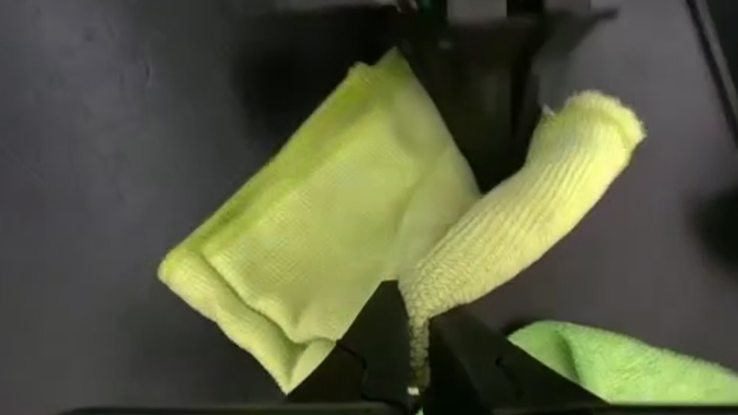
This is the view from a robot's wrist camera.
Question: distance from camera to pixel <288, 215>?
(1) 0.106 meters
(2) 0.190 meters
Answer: 2

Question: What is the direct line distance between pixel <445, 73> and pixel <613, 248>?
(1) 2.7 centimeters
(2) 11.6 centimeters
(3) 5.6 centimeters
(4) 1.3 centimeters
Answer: 2

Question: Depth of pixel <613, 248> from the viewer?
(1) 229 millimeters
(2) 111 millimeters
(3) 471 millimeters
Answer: 1

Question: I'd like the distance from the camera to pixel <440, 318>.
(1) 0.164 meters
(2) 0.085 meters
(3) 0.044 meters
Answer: 2

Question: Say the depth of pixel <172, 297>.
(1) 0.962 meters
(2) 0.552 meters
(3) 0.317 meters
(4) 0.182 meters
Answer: 4

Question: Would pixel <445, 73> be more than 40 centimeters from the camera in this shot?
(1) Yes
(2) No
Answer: 2

